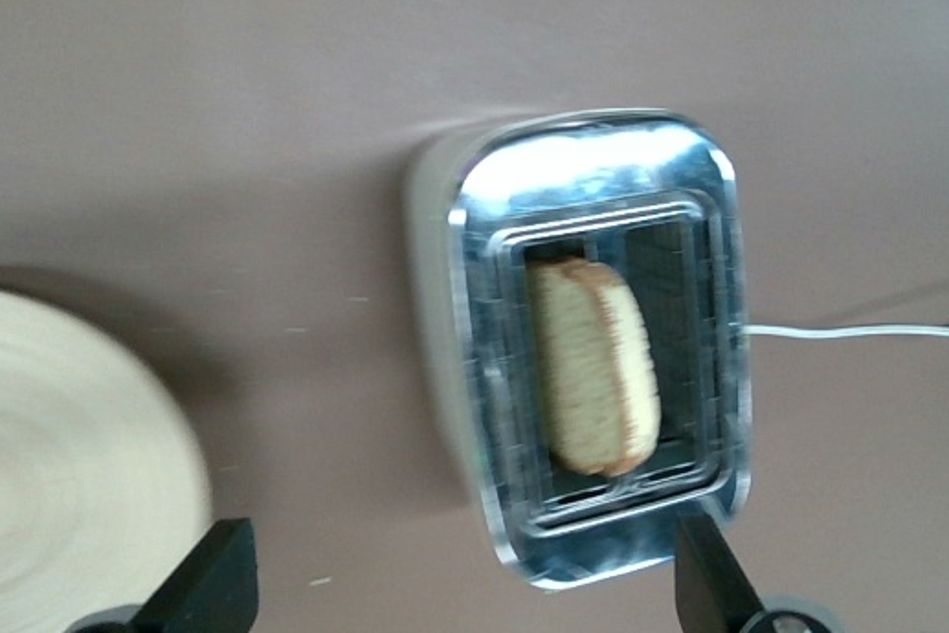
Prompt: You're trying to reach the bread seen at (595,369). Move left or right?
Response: right

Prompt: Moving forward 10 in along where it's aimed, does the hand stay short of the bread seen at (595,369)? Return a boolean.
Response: false

